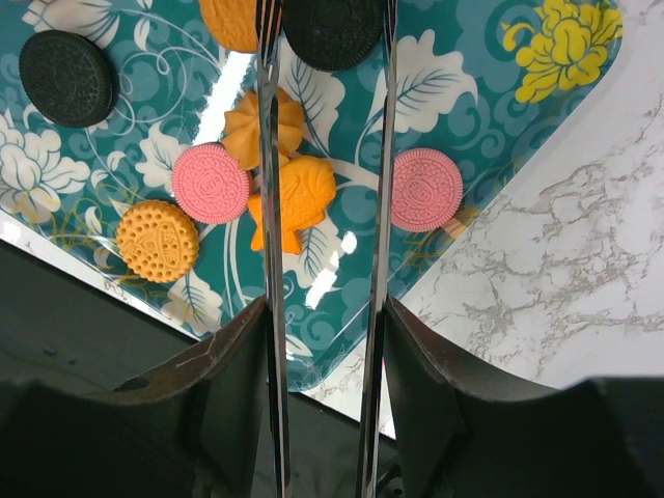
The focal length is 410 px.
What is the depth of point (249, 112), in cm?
19.7
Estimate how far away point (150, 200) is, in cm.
23.2
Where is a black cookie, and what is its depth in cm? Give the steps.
Location: (332, 31)
Endpoints: (286, 36), (381, 36)
Size in pixels = 381 - 286 = 95 px
Real size ~ 4.4 cm
Depth = focal length * real size / size in pixels = 410 * 4.4 / 95 = 19.0 cm
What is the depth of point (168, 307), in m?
0.248
